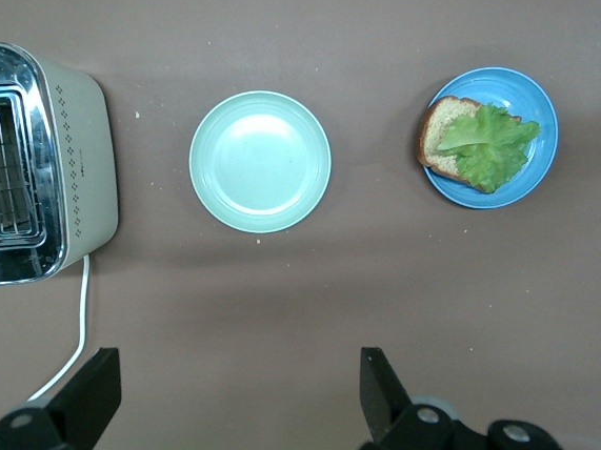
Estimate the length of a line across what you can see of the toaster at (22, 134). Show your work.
Real span ~ 23.9 cm
Edges: (22, 48), (22, 282)
Span in the image = 282 - 48 = 234 px
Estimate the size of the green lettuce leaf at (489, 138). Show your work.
Real span ~ 10.8 cm
Edges: (468, 181), (505, 108)
Span in the image = sqrt((505 - 468)**2 + (181 - 108)**2) = 82 px
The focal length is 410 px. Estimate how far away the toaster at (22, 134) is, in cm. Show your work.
Depth = focal length * real span / span in the image = 410 * 23.9 / 234 = 41.9 cm
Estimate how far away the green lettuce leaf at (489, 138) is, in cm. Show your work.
Depth = focal length * real span / span in the image = 410 * 10.8 / 82 = 54.0 cm
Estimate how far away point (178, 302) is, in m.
0.62
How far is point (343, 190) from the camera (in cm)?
60.0
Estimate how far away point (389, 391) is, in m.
0.12
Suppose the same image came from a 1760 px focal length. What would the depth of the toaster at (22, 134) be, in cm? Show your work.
Depth = focal length * real span / span in the image = 1760 * 23.9 / 234 = 179.8 cm
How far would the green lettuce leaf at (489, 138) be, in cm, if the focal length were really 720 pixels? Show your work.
Depth = focal length * real span / span in the image = 720 * 10.8 / 82 = 94.8 cm
